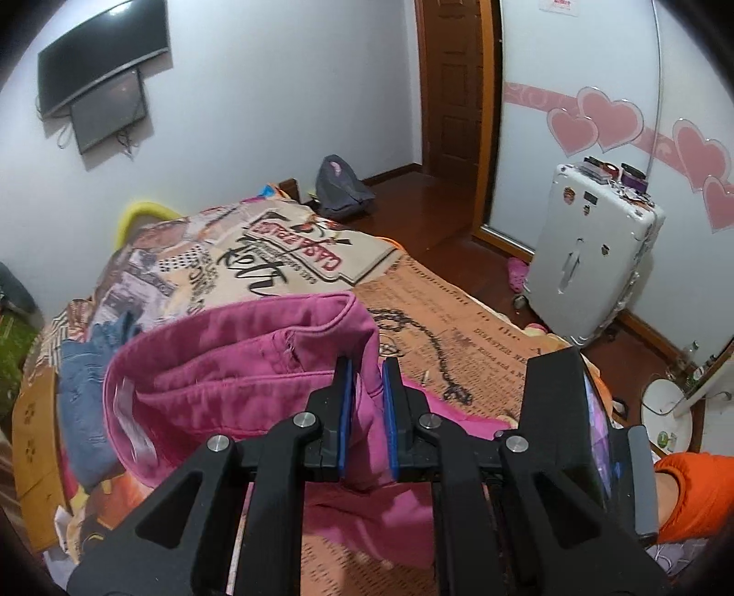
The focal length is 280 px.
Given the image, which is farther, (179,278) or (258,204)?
(258,204)

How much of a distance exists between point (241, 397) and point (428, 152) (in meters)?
2.355

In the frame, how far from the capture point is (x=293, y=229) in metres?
0.560

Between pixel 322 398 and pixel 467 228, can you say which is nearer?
pixel 322 398

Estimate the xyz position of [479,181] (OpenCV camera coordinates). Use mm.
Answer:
(531, -544, 1198)

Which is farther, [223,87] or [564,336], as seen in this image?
[223,87]

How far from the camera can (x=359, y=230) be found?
1.586m

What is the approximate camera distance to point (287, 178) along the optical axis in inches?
62.78

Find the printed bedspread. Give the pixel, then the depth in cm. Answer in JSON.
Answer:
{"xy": [458, 321], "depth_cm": 39.4}

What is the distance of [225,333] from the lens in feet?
0.444

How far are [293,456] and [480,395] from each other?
27.6 centimetres

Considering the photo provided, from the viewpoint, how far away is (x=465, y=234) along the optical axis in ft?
4.933

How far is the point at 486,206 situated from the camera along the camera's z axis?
1267 mm

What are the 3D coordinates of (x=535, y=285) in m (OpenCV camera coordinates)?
(0.633, -0.036, 0.935)

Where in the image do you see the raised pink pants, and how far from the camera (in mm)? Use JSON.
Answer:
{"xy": [238, 361], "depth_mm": 126}

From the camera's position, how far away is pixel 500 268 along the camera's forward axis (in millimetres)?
1266

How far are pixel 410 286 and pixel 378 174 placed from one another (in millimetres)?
1868

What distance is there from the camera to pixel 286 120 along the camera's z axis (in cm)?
137.3

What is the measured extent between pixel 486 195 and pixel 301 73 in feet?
4.172
